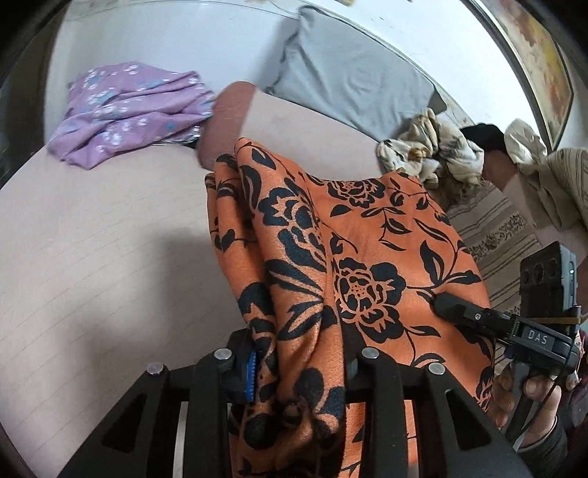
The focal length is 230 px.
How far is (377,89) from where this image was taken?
584mm

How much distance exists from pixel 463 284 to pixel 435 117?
2.797 feet

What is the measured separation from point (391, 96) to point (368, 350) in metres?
0.845

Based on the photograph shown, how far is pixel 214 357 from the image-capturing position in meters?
0.074

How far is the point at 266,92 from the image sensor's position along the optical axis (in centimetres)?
59.9

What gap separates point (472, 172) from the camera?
57.1cm

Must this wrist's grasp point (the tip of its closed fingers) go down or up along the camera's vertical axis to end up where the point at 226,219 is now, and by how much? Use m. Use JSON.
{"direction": "up", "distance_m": 0.052}

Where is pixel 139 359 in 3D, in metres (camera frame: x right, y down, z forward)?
(-0.165, 0.116, 0.184)

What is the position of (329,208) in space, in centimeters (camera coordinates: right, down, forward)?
(3.1, -3.7, 18.7)

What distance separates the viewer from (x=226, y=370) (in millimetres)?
72

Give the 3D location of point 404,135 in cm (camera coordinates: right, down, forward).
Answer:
(40.3, -42.2, 67.1)

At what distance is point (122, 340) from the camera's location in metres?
0.187

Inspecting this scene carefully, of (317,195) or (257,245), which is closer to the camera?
(257,245)

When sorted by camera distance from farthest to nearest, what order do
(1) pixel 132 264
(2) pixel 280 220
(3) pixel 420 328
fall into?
1. (1) pixel 132 264
2. (3) pixel 420 328
3. (2) pixel 280 220

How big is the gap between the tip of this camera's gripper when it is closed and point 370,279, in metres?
0.062

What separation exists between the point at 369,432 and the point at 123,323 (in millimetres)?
270

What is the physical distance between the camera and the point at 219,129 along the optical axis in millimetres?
493

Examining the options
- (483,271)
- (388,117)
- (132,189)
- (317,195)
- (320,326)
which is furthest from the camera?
(388,117)

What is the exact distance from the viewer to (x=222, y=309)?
27.8 cm

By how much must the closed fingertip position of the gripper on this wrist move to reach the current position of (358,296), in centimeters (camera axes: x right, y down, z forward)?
(4.4, -0.5, 1.5)

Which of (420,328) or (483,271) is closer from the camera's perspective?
(420,328)

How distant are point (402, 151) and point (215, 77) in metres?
0.686

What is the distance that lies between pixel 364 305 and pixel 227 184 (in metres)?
0.115

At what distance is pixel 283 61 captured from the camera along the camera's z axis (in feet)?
1.726

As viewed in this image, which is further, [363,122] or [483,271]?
[363,122]

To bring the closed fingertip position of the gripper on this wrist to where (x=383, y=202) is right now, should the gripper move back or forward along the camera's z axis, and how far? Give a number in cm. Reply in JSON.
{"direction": "forward", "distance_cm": 7.0}
